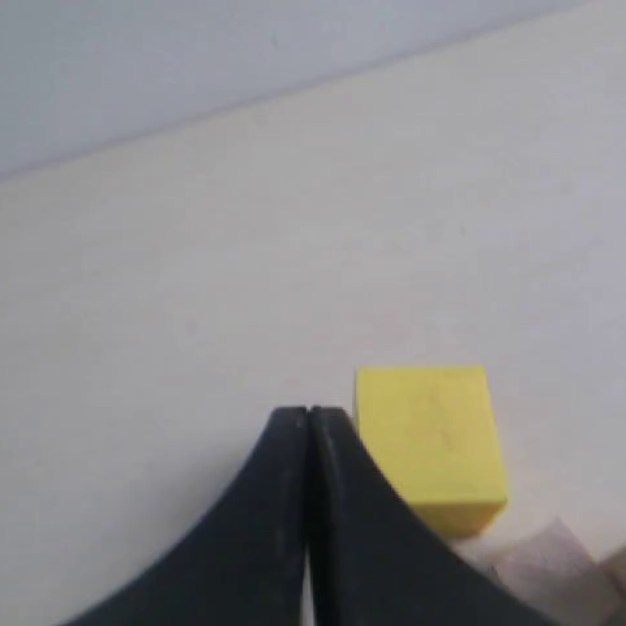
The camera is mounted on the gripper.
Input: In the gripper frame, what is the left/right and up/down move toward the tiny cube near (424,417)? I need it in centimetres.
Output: Right: 4.9 centimetres; down: 8.1 centimetres
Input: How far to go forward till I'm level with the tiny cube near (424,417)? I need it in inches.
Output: Roughly 5.6 inches
